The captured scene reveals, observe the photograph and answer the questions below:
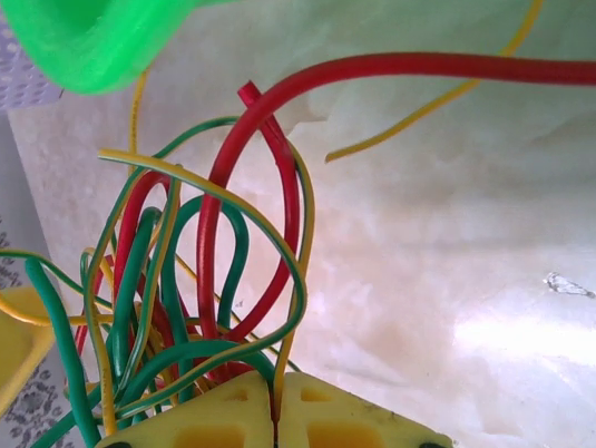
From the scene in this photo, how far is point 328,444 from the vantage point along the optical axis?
0.238ft

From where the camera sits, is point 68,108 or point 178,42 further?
point 68,108

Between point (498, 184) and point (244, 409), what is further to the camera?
point (498, 184)

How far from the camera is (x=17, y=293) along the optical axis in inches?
6.46

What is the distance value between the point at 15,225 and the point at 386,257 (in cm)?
61.7

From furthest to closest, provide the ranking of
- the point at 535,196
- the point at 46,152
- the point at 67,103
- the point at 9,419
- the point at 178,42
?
the point at 9,419, the point at 46,152, the point at 67,103, the point at 178,42, the point at 535,196

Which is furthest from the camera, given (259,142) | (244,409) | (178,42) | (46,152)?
(46,152)

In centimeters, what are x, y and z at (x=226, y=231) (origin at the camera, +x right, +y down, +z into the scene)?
(-4.2, 0.4, 25.6)

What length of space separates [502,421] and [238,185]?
161mm

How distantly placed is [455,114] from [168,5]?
0.099 m

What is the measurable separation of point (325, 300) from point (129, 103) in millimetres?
202

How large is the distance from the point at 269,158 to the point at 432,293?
0.325ft

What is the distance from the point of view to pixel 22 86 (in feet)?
1.125

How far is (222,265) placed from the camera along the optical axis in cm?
26.7

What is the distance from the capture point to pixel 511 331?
151 millimetres

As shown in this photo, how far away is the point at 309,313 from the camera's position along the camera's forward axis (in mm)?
224

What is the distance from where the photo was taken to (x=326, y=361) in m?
0.223

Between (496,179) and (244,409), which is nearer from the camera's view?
(244,409)

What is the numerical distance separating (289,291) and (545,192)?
0.129m

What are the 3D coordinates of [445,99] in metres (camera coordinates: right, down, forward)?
(0.048, -0.041, 0.147)

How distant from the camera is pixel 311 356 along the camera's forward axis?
23.2cm

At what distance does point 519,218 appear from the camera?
0.460 feet

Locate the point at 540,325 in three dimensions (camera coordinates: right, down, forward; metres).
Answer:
(0.078, 0.033, 0.144)
